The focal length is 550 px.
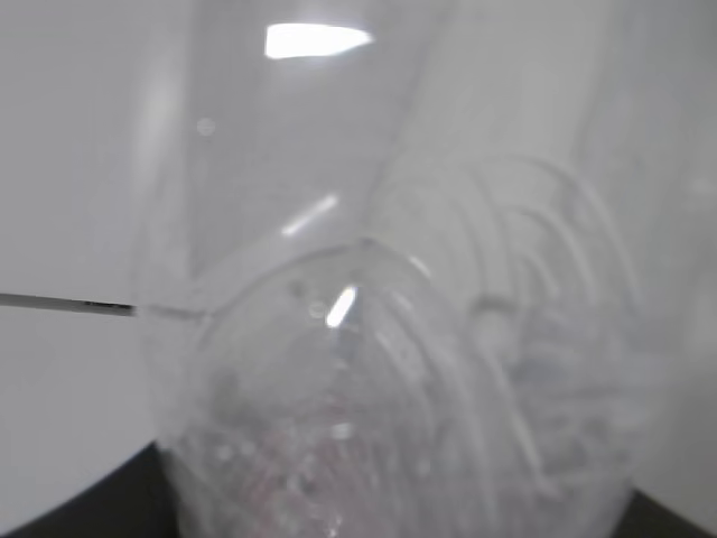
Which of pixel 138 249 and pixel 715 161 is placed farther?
pixel 138 249

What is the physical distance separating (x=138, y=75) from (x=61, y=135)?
6.3cm

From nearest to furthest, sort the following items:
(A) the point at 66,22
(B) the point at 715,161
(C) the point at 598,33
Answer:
(B) the point at 715,161
(C) the point at 598,33
(A) the point at 66,22

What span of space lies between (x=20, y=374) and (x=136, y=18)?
24.9 cm

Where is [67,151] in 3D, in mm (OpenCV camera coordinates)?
(-191, -65, 366)

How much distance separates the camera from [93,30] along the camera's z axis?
0.363m

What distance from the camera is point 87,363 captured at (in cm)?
38.2

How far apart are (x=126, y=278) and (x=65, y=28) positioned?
16.7 centimetres

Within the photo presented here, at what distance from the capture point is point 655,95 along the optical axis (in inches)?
10.24

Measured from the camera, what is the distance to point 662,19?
25.5 cm

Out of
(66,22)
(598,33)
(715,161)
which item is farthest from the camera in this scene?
(66,22)

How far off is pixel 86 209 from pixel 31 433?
157 mm

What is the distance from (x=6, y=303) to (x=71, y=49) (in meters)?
0.172

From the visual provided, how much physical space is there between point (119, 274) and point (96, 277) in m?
0.014

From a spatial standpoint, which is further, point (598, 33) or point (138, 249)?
point (138, 249)

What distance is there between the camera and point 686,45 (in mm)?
244

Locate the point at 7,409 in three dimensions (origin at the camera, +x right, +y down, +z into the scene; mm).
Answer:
(-235, 107, 373)

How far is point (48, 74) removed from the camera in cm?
35.9

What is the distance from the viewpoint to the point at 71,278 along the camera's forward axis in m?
0.373

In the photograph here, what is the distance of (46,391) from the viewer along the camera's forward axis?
0.378 m

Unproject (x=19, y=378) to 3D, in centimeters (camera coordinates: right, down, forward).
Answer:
(-22.7, 8.5, 37.2)

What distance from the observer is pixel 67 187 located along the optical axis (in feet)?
1.206
